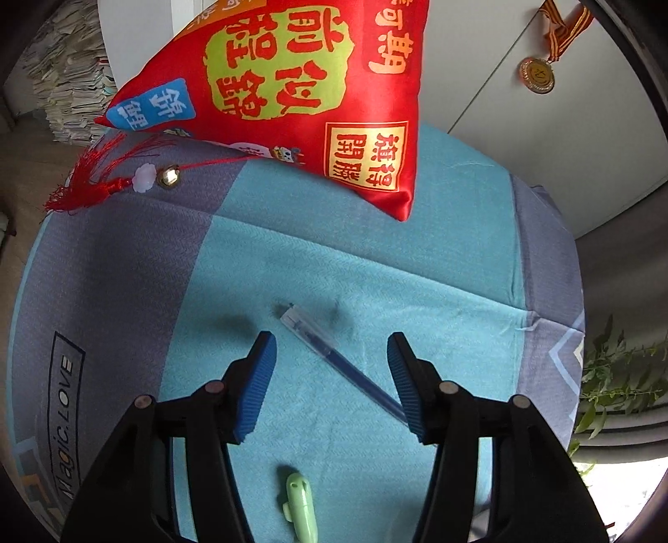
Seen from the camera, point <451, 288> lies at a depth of 16.4 centimeters.
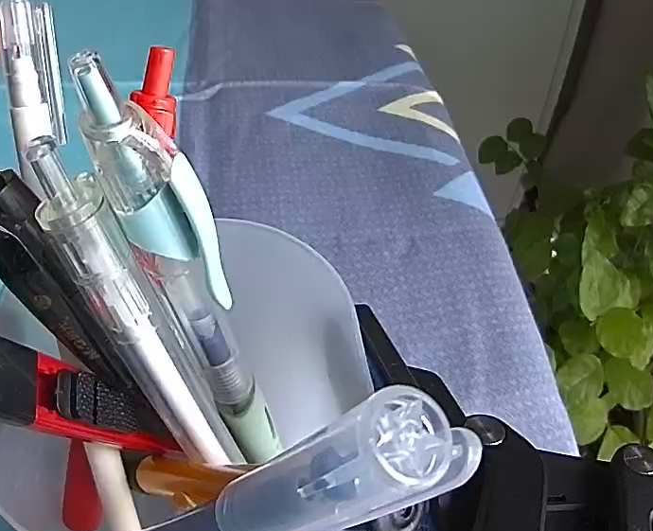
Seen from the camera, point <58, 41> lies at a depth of 35.3 centimeters.
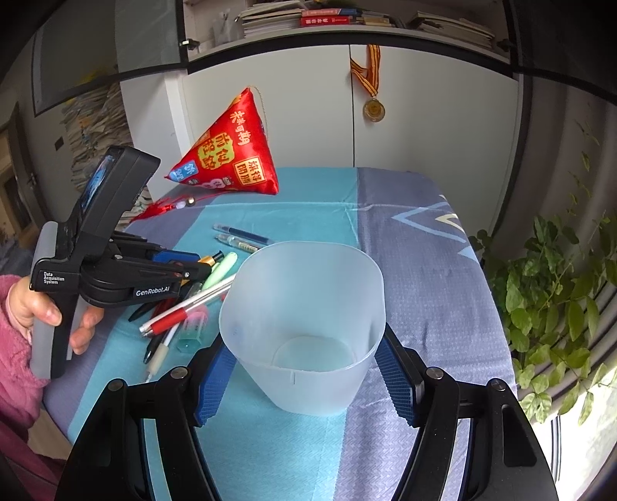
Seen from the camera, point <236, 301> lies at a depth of 11.1 centimeters.
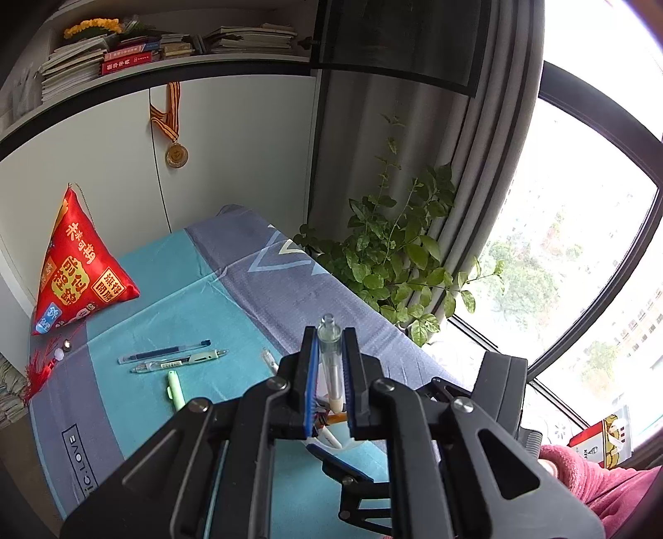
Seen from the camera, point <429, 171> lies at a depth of 62.0 centimeters.
